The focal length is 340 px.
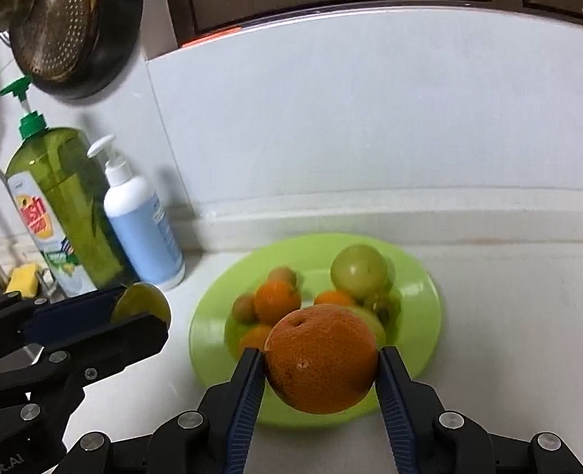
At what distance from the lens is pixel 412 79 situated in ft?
0.918

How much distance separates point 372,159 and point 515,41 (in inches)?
7.60

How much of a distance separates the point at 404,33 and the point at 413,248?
0.225 metres

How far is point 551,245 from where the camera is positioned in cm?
30.9

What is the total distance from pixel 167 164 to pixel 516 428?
43.6cm

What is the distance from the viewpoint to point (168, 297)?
0.373m

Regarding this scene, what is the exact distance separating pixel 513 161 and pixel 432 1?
0.192m

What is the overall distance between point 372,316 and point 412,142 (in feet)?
0.599

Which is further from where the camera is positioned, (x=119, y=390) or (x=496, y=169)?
(x=496, y=169)

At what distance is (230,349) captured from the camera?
279 millimetres

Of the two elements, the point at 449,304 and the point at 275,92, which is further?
the point at 275,92

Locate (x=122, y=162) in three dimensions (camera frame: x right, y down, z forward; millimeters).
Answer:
(-176, -79, 319)

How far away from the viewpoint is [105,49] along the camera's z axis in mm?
285

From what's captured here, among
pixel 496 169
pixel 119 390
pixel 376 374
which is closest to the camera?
pixel 376 374

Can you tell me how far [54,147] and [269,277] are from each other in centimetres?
27.0

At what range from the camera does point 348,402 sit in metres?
0.103

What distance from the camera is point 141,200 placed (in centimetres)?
32.6

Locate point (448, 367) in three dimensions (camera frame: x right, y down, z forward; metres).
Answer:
(0.120, 0.099, 0.229)

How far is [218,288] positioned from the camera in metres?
0.337

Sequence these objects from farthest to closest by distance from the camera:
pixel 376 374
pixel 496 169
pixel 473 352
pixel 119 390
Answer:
pixel 496 169 > pixel 119 390 > pixel 473 352 > pixel 376 374

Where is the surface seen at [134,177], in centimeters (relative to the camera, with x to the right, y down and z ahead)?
(-16.7, -6.5, 33.3)

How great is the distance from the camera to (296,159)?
35.5cm
